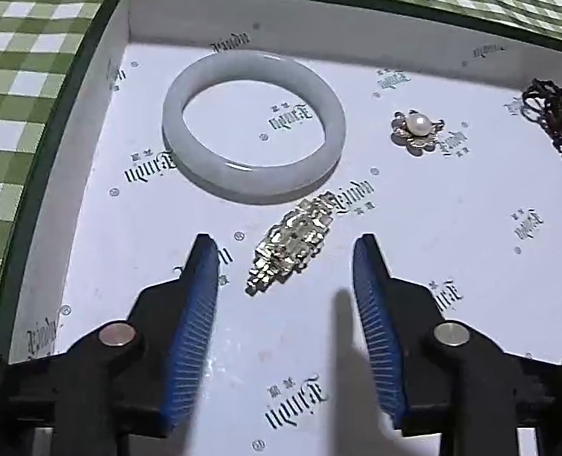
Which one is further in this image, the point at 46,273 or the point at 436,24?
the point at 436,24

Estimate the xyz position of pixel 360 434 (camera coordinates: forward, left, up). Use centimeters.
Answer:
(12.3, -2.2, -6.1)

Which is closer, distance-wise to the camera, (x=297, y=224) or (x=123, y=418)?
(x=123, y=418)

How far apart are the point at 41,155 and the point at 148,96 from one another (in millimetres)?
70

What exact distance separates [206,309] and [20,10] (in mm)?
191

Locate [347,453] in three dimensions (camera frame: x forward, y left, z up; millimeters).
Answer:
(120, -18, -66)

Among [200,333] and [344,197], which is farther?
[344,197]

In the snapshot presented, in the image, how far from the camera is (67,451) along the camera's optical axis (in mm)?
58

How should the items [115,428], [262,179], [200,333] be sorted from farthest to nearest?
[262,179] > [200,333] > [115,428]

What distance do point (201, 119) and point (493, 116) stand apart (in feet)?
0.459

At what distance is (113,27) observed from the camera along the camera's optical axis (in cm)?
16.0

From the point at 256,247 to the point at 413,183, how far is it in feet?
0.226

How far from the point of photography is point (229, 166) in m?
0.151

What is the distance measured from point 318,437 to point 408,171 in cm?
10.7

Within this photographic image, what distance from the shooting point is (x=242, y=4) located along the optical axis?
0.585ft

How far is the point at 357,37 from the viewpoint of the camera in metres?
0.194

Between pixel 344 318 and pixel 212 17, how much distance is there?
0.443 feet

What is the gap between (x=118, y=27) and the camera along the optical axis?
166 mm

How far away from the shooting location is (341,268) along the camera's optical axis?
150 millimetres

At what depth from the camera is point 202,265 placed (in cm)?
11.1

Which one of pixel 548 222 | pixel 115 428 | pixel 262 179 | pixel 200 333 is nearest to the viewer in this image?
pixel 115 428

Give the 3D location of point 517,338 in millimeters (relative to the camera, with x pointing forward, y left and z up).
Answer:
(146, -83, -43)

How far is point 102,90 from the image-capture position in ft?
0.516
